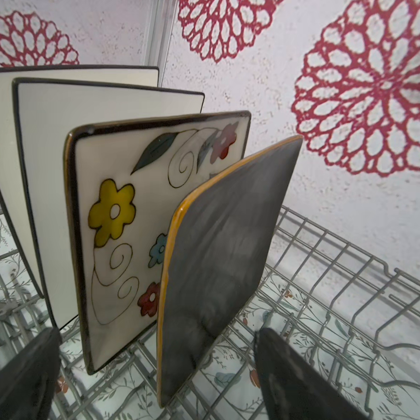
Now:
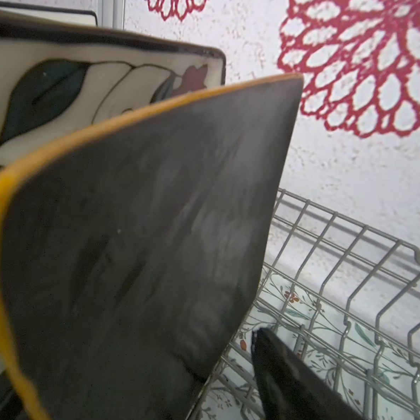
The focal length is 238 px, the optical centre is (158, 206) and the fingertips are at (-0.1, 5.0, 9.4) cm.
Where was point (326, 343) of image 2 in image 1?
[309, 328]
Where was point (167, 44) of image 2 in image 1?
[217, 115]
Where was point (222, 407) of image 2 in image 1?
[227, 358]
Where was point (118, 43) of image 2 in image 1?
[194, 121]
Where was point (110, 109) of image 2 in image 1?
[180, 153]
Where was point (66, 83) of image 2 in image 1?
[166, 142]
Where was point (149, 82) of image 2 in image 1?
[204, 136]
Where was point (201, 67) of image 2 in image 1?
[234, 123]
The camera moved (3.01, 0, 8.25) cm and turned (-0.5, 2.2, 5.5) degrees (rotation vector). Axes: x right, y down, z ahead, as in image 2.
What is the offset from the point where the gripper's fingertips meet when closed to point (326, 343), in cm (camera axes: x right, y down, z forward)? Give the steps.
Same point in image 1: (309, 328)
Lens distortion: small
With the camera's turn undone = (309, 328) rotated by (0.5, -2.2, -5.5) degrees = (306, 308)
Parallax in y = 308 - 343 = -35 px
Pixels from centre = 308 - 206 = 102 px
Depth = (focal length * move down - pixels from centre * move ahead) / parallax = (238 * 0 - 102 * 8.25) / (-35) = (0 - 841.5) / (-35) = -841.5 / (-35) = 24.0 cm
Right of the camera ~ 17.0 cm
Down from the camera ~ 12.9 cm
From the fingertips = (right, down, depth) - fingertips = (17.0, 12.9, 24.0) - (-0.1, 5.0, 9.4) = (17.1, 7.9, 14.6) cm
Between the fingers? no
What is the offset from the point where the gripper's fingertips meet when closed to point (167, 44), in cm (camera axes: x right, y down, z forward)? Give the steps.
Same point in image 1: (217, 115)
Lens distortion: small
With the camera's turn undone = (217, 115) rotated by (0.5, -2.2, -5.5) degrees = (199, 109)
Parallax in y = 109 - 44 = 65 px
Pixels from centre = 109 - 206 = -97 px
Depth = (focal length * move down - pixels from centre * move ahead) / parallax = (238 * 0 - (-97) * 8.25) / 65 = (0 - (-800.25)) / 65 = 800.25 / 65 = 12.3 cm
Right of the camera ~ 0.5 cm
Down from the camera ~ -7.8 cm
From the fingertips = (right, down, depth) - fingertips = (0.5, -7.8, 12.3) - (-0.1, 5.0, 9.4) = (0.6, -12.8, 2.9) cm
Between the fingers? no
